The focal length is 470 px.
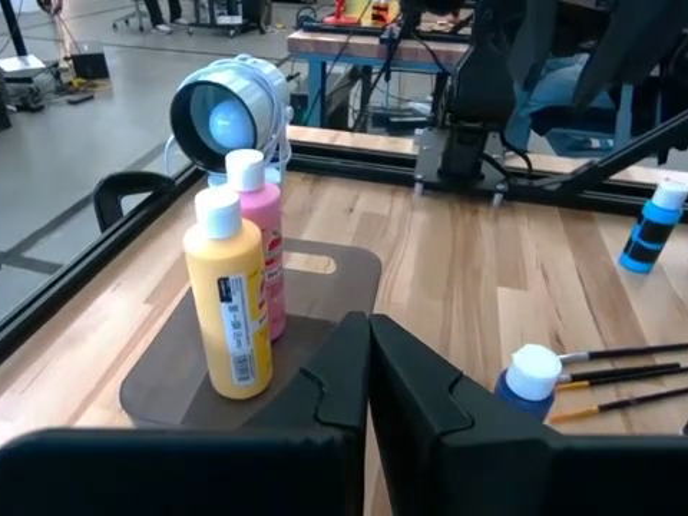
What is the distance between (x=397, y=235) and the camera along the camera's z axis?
57.1 cm

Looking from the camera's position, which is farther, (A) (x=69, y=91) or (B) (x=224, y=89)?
(A) (x=69, y=91)

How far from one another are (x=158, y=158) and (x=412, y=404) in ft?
10.423

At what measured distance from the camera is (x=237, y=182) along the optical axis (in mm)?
328

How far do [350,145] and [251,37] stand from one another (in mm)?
5240

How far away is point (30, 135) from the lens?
10.400ft

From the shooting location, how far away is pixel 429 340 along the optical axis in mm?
426

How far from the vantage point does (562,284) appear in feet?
1.663

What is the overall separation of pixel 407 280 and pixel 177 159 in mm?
400

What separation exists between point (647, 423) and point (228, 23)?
241.82 inches

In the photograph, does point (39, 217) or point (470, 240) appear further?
point (39, 217)

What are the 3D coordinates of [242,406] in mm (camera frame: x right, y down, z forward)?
(-78, 114, 352)

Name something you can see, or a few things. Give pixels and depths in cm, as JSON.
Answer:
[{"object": "tall pink bottle", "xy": [268, 211], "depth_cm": 33.8}, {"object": "tall yellow-orange bottle", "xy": [228, 300], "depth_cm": 29.3}]

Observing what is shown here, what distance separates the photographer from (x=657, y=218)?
49.7 centimetres

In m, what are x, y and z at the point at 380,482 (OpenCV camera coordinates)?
(0.024, 0.151, 0.312)

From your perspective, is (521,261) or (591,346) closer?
(591,346)

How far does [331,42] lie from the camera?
65.58 inches

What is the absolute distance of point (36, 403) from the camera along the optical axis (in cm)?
34.5
